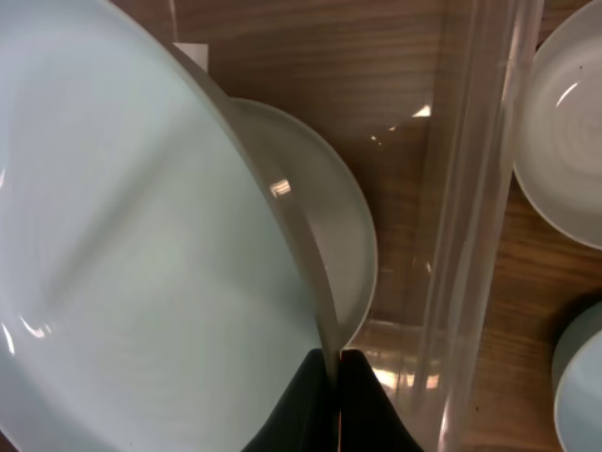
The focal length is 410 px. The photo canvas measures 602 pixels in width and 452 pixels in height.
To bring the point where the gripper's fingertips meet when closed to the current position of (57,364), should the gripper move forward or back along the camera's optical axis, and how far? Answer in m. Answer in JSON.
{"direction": "forward", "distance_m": 0.080}

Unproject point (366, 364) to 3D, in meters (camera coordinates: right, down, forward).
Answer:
(0.014, 0.028, 0.082)

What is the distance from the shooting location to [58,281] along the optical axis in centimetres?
16.9

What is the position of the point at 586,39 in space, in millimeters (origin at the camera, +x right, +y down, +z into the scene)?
(152, -100, 204)

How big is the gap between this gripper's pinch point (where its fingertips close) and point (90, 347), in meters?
0.117

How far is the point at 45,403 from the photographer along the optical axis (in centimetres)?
17.3

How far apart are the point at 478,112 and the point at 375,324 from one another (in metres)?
0.148

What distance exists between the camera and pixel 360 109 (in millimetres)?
245

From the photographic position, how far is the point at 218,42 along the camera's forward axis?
263 millimetres

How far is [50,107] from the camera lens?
0.142 meters

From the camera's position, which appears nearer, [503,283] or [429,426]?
[503,283]

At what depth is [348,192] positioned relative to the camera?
24.0 centimetres

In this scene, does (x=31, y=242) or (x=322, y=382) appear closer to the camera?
(x=322, y=382)

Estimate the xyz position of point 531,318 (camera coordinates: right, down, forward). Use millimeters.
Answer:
(142, 57, 241)

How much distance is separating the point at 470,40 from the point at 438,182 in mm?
81

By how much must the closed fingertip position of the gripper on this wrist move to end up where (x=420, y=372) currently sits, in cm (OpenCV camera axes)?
(7.4, 6.4, 17.4)

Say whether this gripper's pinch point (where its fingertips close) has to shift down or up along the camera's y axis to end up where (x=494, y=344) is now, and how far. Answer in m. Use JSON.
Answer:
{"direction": "down", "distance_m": 0.041}

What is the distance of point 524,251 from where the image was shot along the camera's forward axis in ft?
0.767

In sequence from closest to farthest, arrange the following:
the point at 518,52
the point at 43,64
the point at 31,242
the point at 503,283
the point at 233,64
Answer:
1. the point at 43,64
2. the point at 31,242
3. the point at 518,52
4. the point at 503,283
5. the point at 233,64

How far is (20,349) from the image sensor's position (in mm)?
177

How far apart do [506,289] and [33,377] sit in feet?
0.810

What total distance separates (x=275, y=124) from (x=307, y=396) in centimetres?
19.8

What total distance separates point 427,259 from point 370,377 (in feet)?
0.617

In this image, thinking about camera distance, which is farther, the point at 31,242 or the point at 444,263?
the point at 444,263

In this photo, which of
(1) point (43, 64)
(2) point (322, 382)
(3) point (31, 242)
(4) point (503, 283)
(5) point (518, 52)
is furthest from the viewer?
(4) point (503, 283)

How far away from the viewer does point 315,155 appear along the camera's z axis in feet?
0.788

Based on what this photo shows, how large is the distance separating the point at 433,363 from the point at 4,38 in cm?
26.9
